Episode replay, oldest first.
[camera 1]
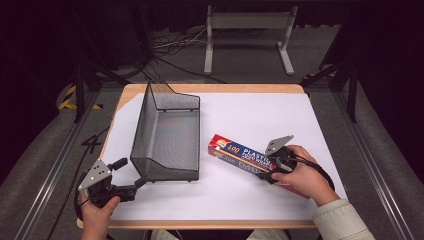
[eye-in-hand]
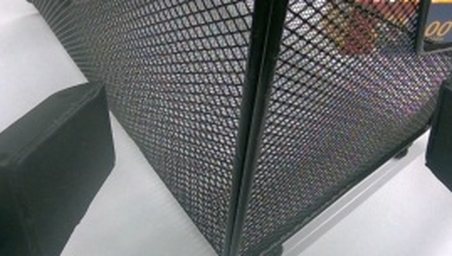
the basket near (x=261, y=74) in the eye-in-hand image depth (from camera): 8.3 cm.
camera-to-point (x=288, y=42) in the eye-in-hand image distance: 8.1 cm.
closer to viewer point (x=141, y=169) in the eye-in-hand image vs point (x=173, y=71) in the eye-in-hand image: Point (x=173, y=71) in the eye-in-hand image.
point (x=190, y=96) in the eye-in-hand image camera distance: 12.3 cm.
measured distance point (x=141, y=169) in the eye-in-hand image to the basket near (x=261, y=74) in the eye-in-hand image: 14.6 cm.
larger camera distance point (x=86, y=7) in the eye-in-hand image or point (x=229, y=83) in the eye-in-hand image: Point (x=86, y=7) in the eye-in-hand image.
